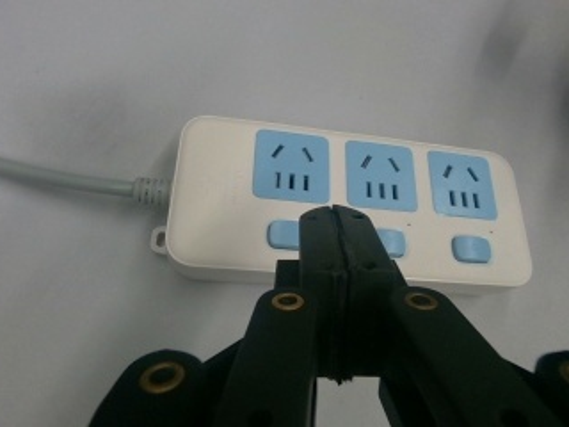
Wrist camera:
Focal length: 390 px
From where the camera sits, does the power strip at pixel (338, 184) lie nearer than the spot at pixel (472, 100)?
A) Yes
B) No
A)
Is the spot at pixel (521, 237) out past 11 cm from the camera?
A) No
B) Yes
B)
